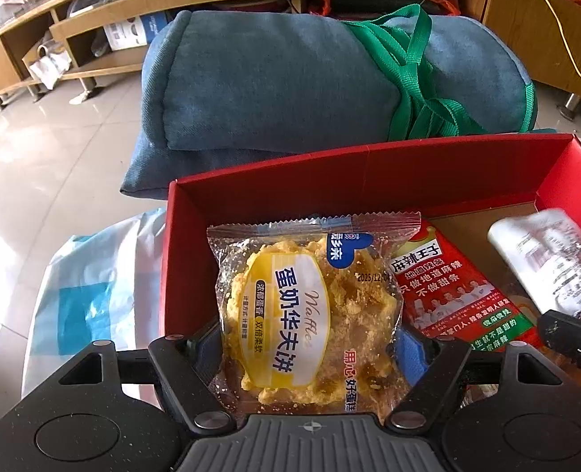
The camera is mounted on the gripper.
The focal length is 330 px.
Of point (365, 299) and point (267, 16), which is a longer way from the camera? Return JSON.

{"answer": "point (267, 16)"}

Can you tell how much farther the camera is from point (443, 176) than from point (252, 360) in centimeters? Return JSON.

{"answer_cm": 7.9}

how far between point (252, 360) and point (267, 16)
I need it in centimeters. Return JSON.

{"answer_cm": 29.7}

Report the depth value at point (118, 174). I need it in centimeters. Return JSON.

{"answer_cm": 67.5}

